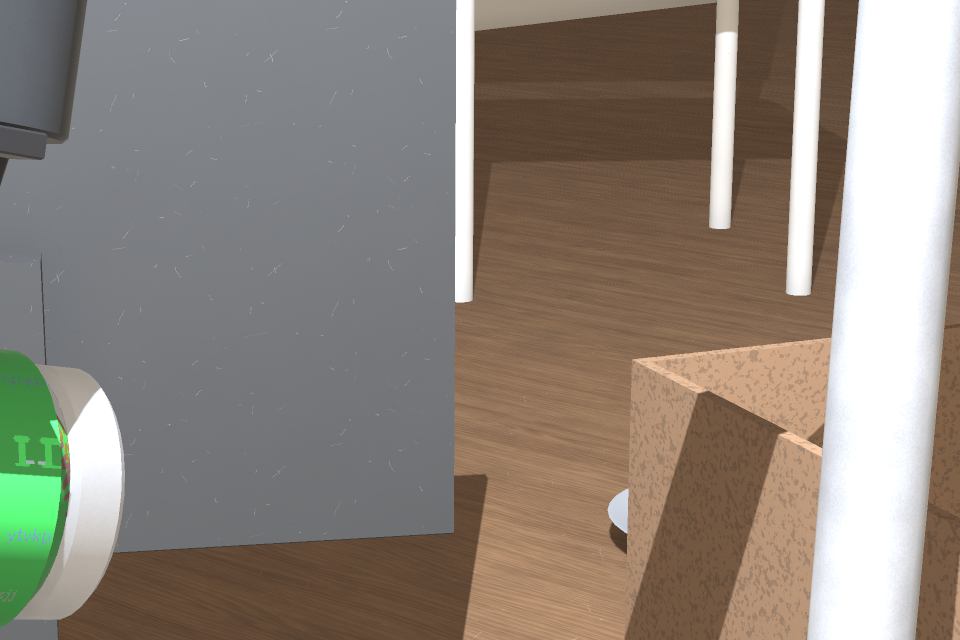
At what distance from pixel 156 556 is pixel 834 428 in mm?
763

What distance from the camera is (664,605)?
3.580ft

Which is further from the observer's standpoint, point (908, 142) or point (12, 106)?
point (908, 142)

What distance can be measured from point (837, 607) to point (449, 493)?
0.416 meters

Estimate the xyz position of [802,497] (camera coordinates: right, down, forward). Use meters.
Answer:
(0.153, 0.084, 0.951)

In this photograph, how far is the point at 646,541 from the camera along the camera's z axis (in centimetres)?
110.4

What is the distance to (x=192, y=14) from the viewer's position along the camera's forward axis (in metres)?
1.062

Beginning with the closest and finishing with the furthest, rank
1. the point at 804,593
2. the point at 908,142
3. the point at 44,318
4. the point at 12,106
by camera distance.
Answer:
the point at 12,106 < the point at 908,142 < the point at 804,593 < the point at 44,318

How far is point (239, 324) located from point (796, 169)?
1201mm

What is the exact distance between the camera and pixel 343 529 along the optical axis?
1147 mm

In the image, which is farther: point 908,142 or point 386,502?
point 386,502

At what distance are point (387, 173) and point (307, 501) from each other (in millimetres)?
193

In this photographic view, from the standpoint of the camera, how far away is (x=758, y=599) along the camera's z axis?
99.8 cm

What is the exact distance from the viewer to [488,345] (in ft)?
6.568

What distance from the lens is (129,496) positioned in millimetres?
1118

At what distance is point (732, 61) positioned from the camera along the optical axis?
8.339ft

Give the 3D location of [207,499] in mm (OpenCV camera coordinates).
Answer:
(-153, 101, 1127)

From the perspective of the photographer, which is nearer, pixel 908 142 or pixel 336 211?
pixel 908 142

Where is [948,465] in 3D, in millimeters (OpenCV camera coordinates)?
(280, 87, 1197)

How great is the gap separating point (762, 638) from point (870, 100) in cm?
35.8

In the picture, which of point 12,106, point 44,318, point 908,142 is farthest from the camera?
point 44,318

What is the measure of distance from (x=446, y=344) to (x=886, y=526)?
16.50 inches

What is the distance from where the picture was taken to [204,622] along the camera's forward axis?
130.2 cm
